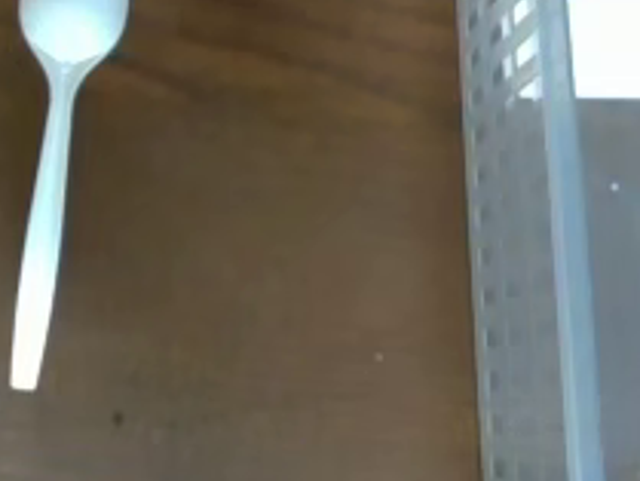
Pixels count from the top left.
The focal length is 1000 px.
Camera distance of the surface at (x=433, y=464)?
About 0.340 m
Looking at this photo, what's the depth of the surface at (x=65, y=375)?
About 0.314 m
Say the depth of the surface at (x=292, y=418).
About 0.331 m
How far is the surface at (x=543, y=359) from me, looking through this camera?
About 0.289 m
